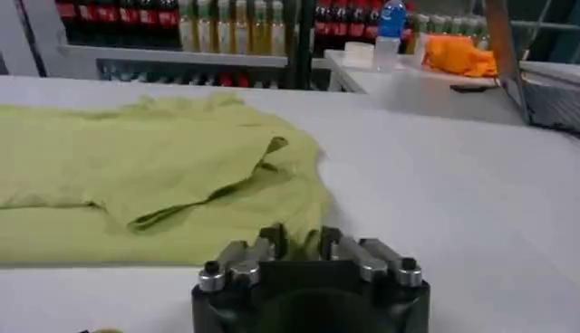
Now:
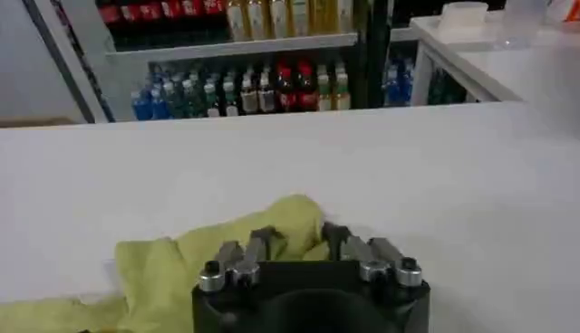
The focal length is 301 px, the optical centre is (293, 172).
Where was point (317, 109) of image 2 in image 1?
hidden
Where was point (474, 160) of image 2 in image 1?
[324, 111]
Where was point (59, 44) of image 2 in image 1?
out of view
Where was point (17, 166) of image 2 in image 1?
out of view
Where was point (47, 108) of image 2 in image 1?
out of view
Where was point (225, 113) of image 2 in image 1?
hidden
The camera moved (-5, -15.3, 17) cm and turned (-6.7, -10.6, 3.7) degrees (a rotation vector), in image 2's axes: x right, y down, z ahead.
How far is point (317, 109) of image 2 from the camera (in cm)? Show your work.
Match in image 1: hidden, so can't triangulate
Depth ≈ 115.5 cm
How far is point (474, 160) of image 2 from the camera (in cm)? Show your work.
Match in image 1: (324, 111)
Lens distortion: small
With the camera's turn undone = (324, 111) rotated by (6.7, 10.6, -3.7) degrees = (379, 66)
Shift in x = 379 - 474 = -95 px
Pixels from centre = 379 - 293 = 86 px
Depth = (focal length × move right - pixels from centre × move ahead) / shift = (301 × (-5) - 86 × 17) / (-95) = (-1505 - 1462) / (-95) = -2967 / (-95) = 31.2 cm
